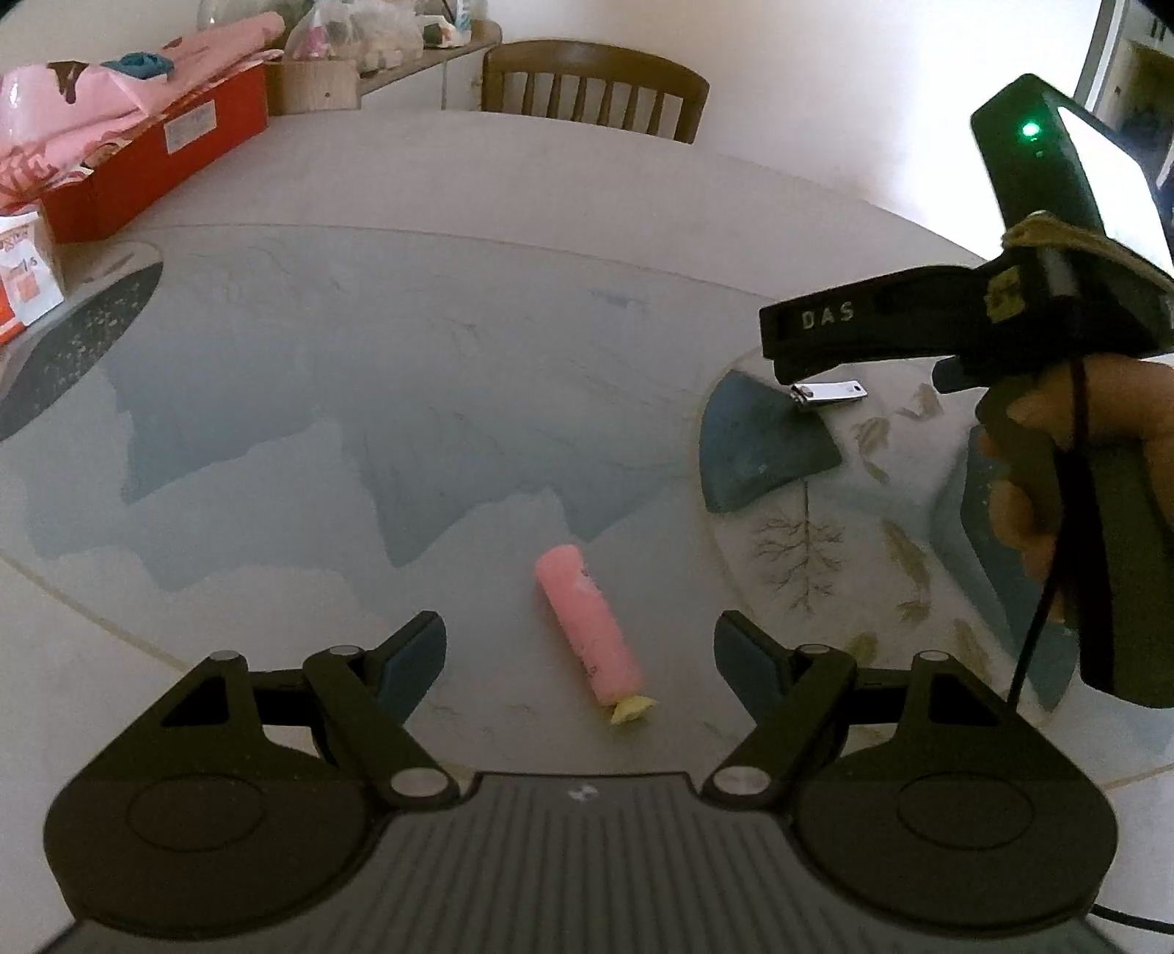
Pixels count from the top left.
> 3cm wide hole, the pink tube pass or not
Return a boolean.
True
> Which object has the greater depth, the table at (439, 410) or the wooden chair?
Probably the wooden chair.
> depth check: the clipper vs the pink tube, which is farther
The clipper, by depth.
